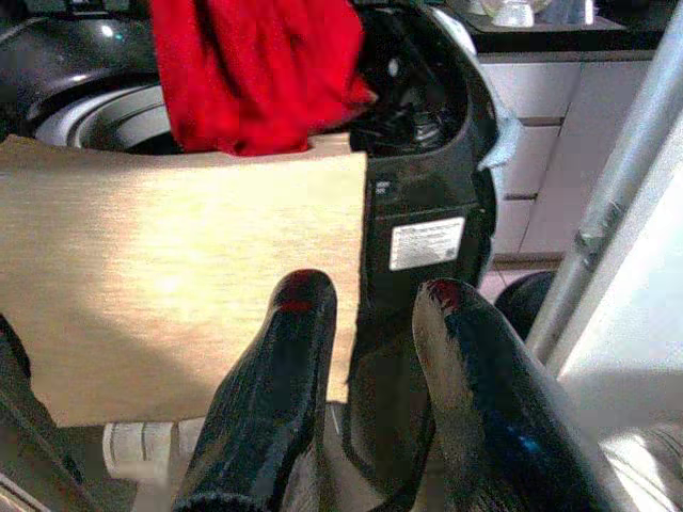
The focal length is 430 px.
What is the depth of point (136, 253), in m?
0.339
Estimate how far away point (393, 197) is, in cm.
32.8
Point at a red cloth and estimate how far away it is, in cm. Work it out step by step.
Pixel: (259, 74)
Edges: (161, 77), (360, 77)
Span in pixels = 360 − 161 = 199 px
Real span ≈ 15.0 cm
Depth = focal length × real span ÷ span in pixels = 430 × 15.0 ÷ 199 = 32.4 cm
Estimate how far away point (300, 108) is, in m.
0.327
